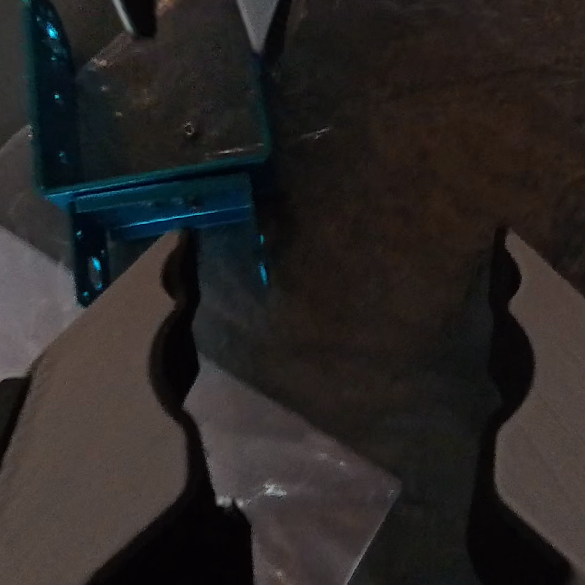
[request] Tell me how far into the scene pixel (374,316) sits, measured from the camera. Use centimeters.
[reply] 15.5 cm
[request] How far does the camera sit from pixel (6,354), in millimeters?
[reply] 162 mm
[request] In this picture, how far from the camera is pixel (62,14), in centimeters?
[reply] 18.6 cm
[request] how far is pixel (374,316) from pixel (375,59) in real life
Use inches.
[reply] 3.0 in
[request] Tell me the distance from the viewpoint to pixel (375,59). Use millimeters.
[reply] 173 mm
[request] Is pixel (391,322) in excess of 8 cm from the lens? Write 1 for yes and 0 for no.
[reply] 1
